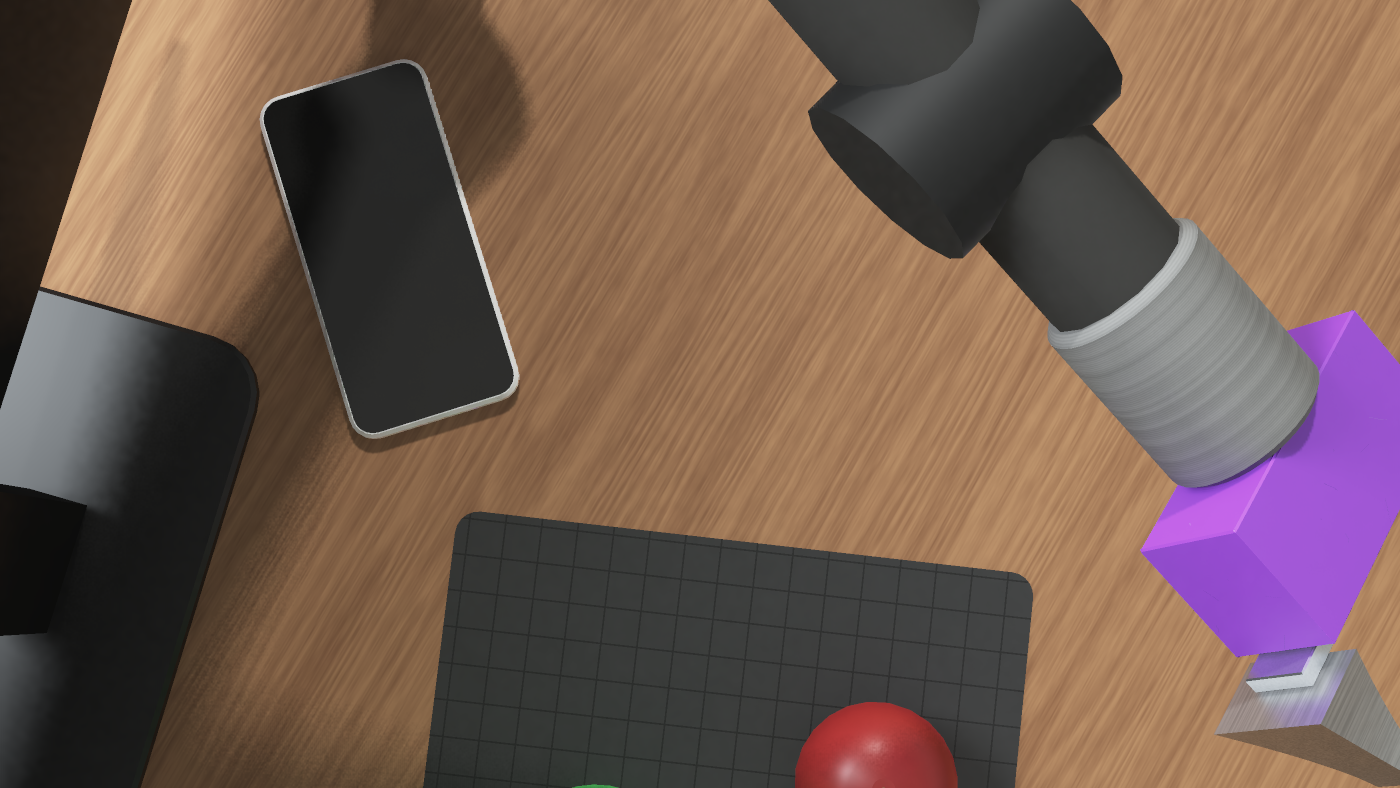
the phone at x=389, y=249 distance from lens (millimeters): 871
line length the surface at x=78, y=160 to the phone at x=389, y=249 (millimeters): 133
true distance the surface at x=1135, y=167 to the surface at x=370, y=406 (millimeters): 343
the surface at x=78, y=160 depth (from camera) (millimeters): 807
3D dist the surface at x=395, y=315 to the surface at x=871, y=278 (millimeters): 203
